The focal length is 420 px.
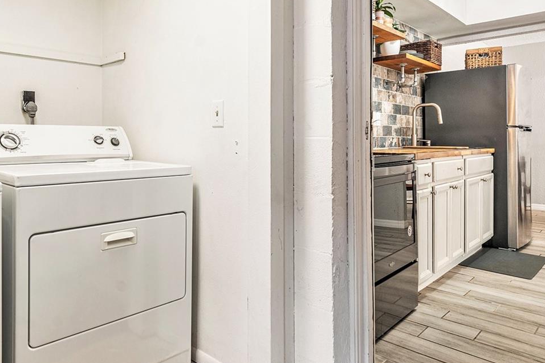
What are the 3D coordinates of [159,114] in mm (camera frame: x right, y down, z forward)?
(-549, -328, 1977)

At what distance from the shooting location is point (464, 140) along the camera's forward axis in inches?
168

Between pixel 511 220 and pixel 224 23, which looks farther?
pixel 511 220

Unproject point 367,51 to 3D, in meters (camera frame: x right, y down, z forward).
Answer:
(0.32, -0.45, 1.46)

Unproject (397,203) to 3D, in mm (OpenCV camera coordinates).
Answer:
(608, 97, 2251)

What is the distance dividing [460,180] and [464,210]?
9.7 inches

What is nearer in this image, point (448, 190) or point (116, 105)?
point (116, 105)

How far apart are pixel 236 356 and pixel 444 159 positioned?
1.97 m

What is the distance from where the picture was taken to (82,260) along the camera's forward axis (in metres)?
1.44

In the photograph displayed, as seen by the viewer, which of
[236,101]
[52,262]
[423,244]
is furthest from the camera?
[423,244]

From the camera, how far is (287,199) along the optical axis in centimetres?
148

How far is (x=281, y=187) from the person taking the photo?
1.45 meters

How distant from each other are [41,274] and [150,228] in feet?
1.41

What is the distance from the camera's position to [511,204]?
4.01 meters

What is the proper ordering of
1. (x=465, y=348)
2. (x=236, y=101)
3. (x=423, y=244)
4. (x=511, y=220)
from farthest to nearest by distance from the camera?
(x=511, y=220), (x=423, y=244), (x=465, y=348), (x=236, y=101)

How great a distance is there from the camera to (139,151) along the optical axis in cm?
212

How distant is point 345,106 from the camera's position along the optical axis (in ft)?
4.68

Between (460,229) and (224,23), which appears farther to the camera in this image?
(460,229)

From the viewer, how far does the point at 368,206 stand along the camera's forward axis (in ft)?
4.94

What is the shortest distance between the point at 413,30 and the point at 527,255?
221cm

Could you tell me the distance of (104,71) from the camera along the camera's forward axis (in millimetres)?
2335

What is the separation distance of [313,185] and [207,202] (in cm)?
57

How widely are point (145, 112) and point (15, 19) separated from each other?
2.76ft
